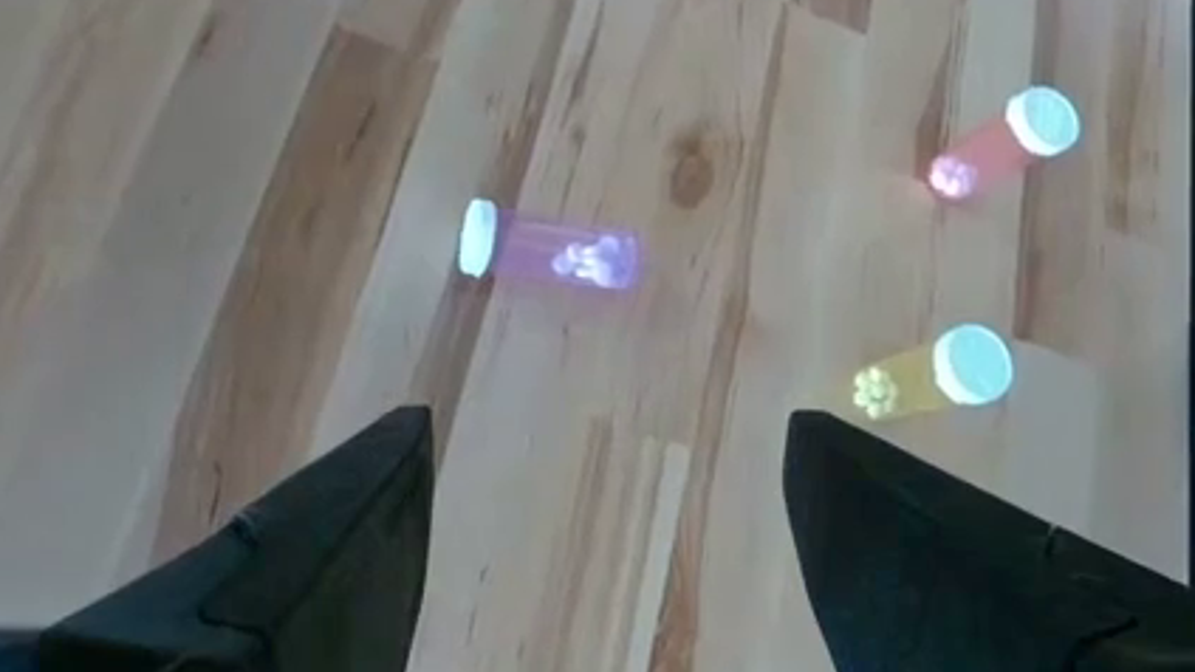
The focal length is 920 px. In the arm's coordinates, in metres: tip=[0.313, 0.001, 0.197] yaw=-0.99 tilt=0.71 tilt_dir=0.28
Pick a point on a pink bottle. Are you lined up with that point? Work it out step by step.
Pink bottle: at (552, 249)
Where the gripper would land if it went straight down: (417, 550)
Gap right in the picture: about 0.045 m
Gap up in the picture: about 0.110 m
Picture right, in the arm's axes = (cos(yaw), sin(yaw)) = (cos(-0.99), sin(-0.99)) = (0.549, -0.836)
Picture up, in the arm's axes = (-sin(yaw), cos(yaw)) = (0.836, 0.549)
Move = gap right * picture right + gap up * picture up = 0.045 * (0.549, -0.836) + 0.110 * (0.836, 0.549) = (0.117, 0.023) m
Target = tip + move = (0.313, 0.001) + (0.117, 0.023) = (0.430, 0.024) m
Length of the move = sqrt(0.117^2 + 0.023^2) = 0.119 m
Lined up (within 0.02 m)? 0.119 >= 0.02, so no
